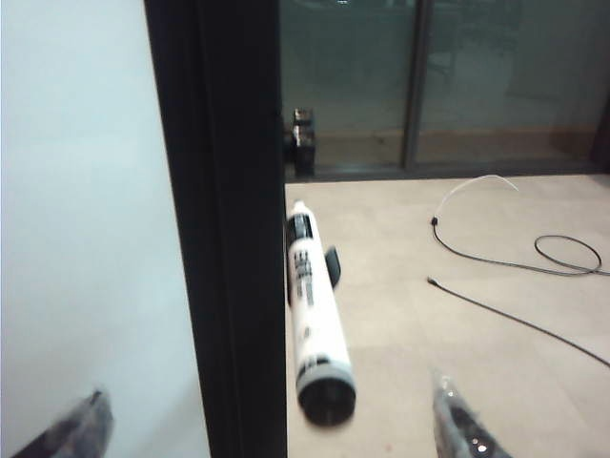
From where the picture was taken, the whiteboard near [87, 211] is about 14.7 cm away.
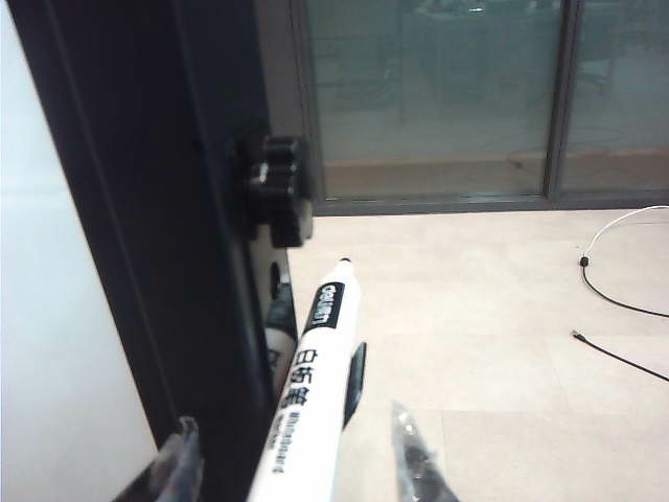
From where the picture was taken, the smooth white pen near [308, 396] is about 10.3 cm away.
